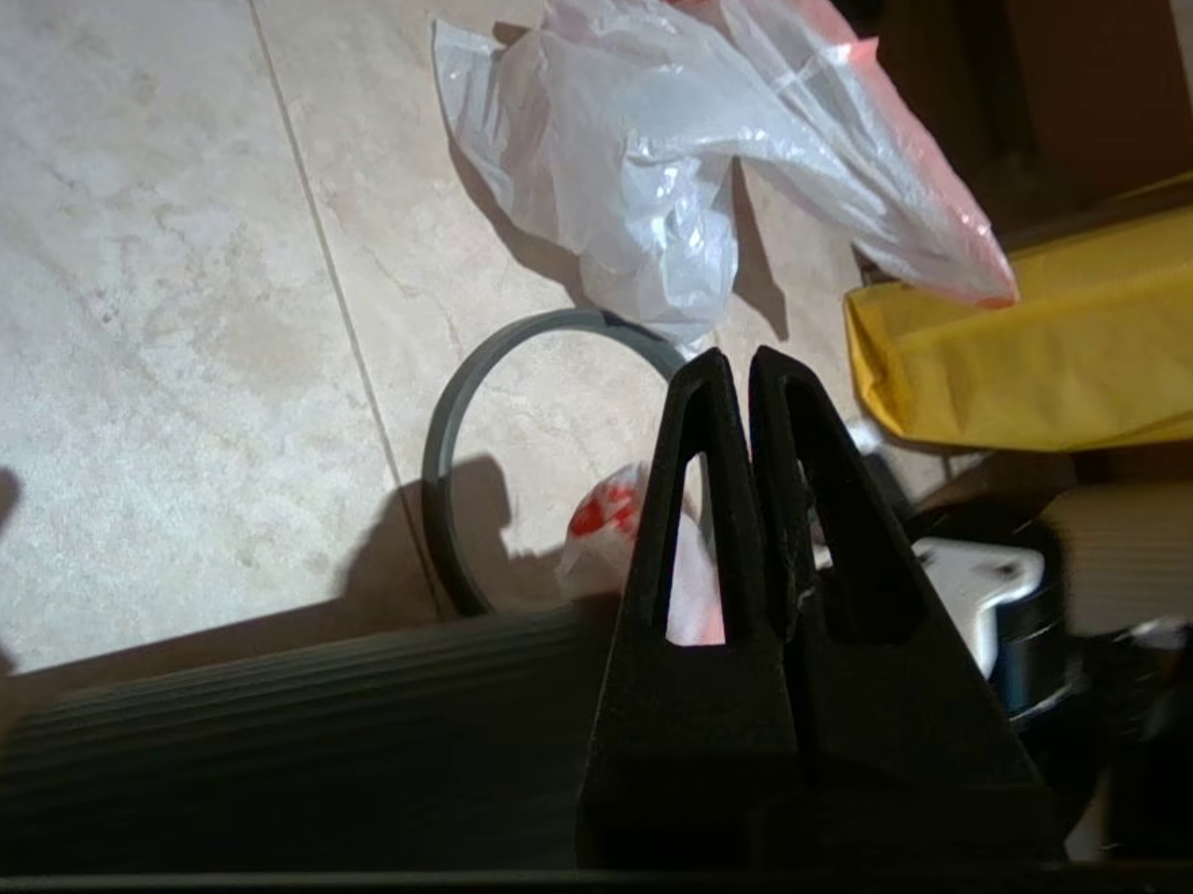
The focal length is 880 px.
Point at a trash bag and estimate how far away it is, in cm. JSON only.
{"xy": [694, 67], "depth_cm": 52.7}
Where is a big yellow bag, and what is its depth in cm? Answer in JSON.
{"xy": [1182, 335], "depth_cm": 65.0}
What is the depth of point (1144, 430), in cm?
71.8
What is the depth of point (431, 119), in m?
0.585
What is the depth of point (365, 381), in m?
0.535
